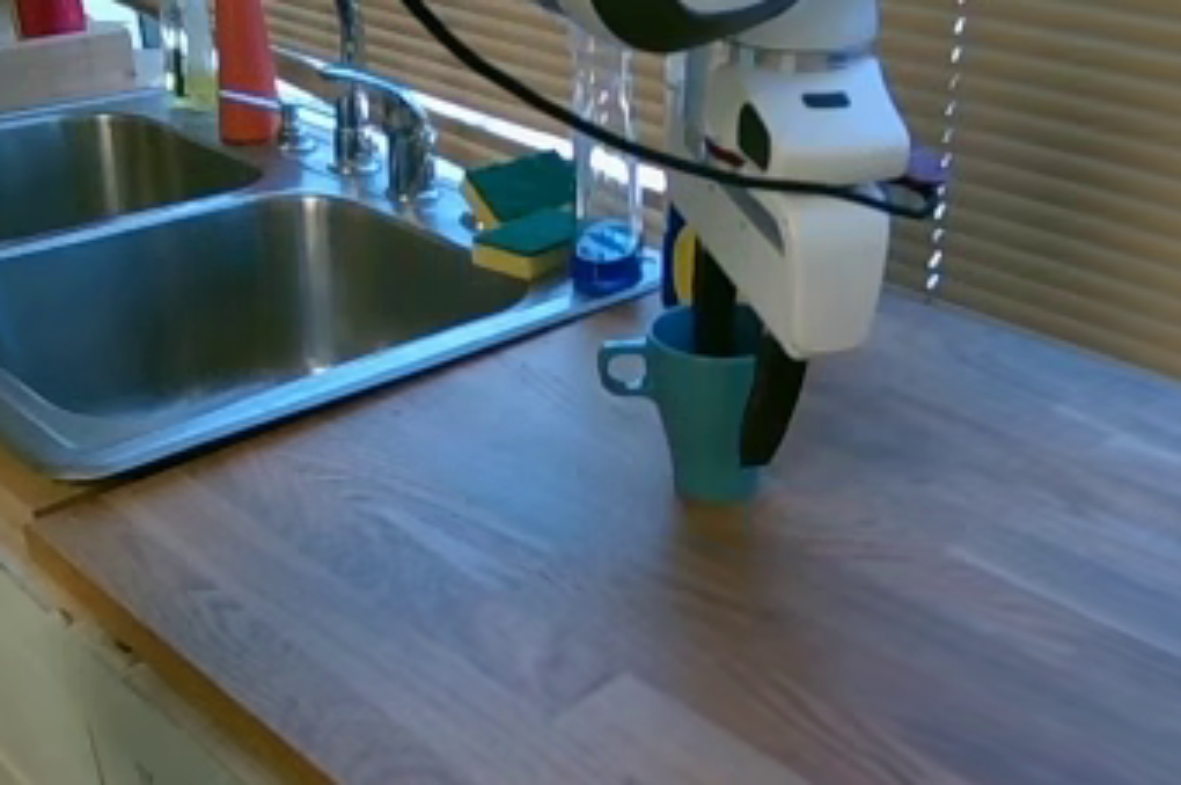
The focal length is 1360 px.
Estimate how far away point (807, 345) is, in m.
0.611
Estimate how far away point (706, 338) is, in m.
0.752
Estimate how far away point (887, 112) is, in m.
0.591
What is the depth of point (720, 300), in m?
0.740
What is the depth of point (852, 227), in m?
0.588
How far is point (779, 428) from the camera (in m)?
0.705
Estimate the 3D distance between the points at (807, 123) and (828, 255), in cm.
5.6
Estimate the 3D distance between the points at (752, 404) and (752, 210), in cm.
10.0
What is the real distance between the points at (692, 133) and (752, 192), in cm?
8.8
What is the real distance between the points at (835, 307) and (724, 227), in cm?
10.6
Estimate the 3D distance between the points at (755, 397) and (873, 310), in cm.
9.9
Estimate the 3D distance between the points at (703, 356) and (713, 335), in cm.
1.5
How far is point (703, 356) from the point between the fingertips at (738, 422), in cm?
4.4
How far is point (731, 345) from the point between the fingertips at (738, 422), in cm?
4.4
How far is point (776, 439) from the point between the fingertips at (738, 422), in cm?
4.5
